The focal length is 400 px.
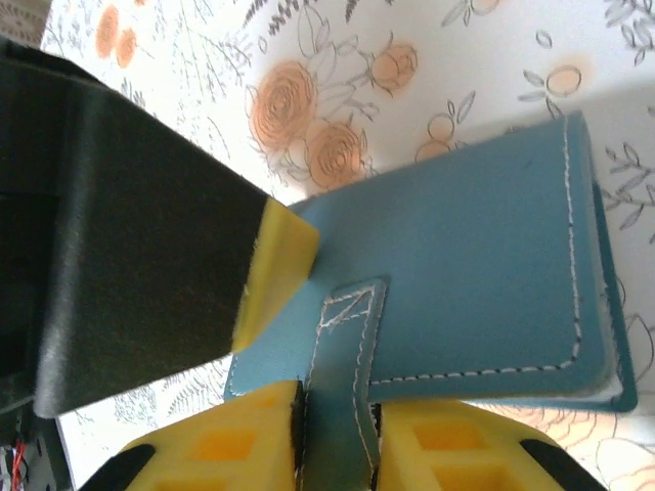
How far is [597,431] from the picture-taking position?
4.07 inches

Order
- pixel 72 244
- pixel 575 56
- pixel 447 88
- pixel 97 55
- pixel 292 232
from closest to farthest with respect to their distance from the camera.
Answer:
pixel 72 244 < pixel 292 232 < pixel 575 56 < pixel 447 88 < pixel 97 55

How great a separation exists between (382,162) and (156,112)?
6.87 inches

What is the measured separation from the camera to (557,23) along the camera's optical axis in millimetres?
113

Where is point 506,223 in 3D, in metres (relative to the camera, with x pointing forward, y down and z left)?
(0.078, -0.004, -0.034)

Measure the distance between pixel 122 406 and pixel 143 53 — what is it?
236 mm

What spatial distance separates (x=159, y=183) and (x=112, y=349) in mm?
31

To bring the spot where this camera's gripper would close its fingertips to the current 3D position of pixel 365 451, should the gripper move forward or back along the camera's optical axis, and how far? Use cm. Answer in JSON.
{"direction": "back", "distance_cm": 2.0}

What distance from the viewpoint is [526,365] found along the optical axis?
6.0cm

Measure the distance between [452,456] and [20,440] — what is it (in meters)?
0.428

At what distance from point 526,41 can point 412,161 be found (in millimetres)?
48

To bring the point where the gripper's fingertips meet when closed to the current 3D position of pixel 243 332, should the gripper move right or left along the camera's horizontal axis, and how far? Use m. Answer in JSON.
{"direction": "left", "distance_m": 0.020}

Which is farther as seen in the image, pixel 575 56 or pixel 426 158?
pixel 426 158

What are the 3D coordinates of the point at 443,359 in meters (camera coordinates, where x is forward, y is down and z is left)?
(0.069, 0.020, -0.020)

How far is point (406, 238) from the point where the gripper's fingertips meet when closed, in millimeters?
41

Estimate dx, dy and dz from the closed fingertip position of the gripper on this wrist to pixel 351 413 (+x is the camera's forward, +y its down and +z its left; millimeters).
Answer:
(-16, -3, -3)

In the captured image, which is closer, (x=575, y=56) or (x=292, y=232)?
(x=292, y=232)

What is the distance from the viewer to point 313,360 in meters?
0.092

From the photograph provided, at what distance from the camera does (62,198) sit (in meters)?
0.063

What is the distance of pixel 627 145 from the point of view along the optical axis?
4.02 inches

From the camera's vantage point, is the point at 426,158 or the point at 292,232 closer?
the point at 292,232

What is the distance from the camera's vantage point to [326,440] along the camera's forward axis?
79 mm

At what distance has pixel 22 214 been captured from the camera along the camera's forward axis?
0.207 ft

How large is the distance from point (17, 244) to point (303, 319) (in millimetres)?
62

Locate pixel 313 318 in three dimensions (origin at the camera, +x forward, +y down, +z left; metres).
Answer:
(0.101, 0.019, 0.004)

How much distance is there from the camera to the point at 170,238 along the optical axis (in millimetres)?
71

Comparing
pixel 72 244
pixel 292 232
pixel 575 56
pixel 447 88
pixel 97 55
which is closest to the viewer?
pixel 72 244
